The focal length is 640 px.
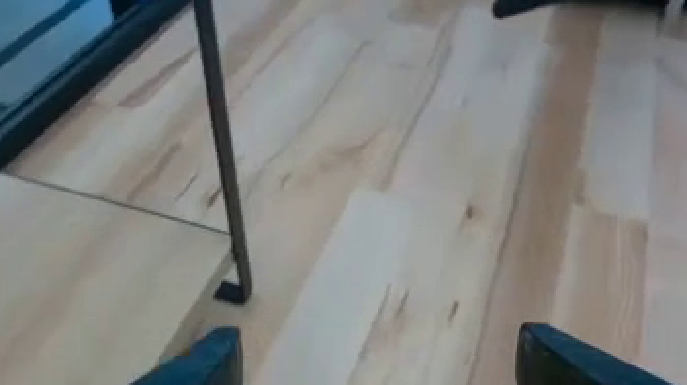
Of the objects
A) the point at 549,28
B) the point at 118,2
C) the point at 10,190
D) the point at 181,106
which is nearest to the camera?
the point at 10,190

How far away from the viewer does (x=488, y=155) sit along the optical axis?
43.4cm

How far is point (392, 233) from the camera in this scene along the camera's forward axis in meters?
0.378

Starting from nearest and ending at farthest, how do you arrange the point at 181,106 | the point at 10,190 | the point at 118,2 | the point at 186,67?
1. the point at 10,190
2. the point at 181,106
3. the point at 186,67
4. the point at 118,2

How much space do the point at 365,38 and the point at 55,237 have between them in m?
0.327

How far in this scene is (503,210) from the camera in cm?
39.5

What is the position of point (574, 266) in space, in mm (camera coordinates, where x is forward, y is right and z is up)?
(360, 130, -42)

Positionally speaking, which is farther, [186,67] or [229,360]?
[186,67]

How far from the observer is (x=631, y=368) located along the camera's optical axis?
0.086 meters

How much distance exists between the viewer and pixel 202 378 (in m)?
0.081

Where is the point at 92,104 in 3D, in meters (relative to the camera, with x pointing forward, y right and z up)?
(0.476, -0.188, 0.066)

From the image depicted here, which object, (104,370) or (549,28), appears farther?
(549,28)

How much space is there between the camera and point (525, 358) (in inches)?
4.04

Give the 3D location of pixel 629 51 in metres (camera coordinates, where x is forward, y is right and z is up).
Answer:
(0.535, 0.233, 0.114)

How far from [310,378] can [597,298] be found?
0.162m

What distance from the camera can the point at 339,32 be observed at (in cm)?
55.8

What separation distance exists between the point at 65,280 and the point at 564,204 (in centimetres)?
29.0

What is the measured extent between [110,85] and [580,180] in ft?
1.157

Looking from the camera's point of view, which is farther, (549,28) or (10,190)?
(549,28)

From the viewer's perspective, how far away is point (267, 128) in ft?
1.497

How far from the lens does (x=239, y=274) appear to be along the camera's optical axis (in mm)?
322

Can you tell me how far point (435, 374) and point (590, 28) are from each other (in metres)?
0.383

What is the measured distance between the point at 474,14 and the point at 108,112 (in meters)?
0.326
